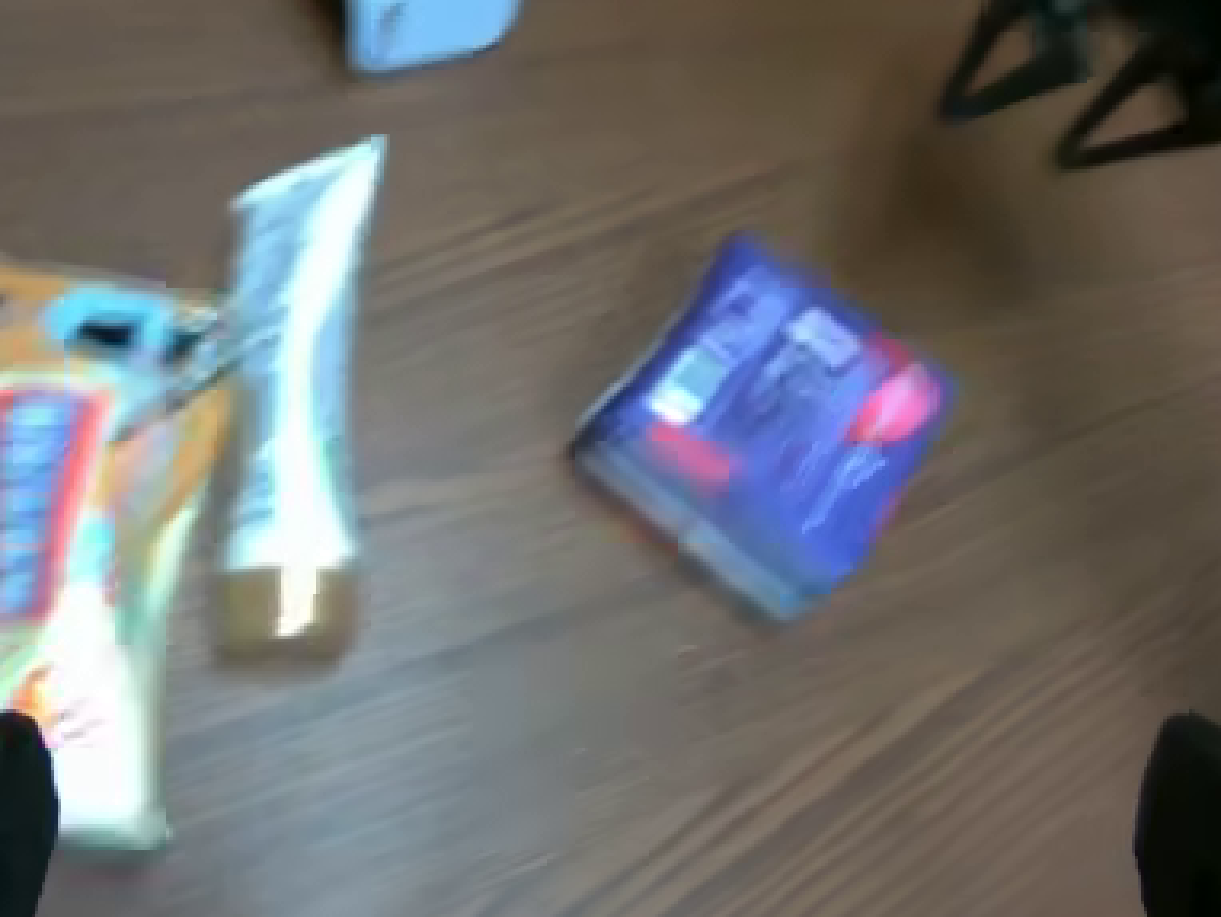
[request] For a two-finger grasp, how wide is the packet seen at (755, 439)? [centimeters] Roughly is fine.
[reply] About 12 cm across.
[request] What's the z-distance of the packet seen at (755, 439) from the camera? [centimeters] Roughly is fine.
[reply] 43 cm or so.
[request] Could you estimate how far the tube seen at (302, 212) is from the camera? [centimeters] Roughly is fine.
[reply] That's 43 cm.
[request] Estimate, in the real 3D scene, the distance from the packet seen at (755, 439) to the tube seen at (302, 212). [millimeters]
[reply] Looks like 210 mm.
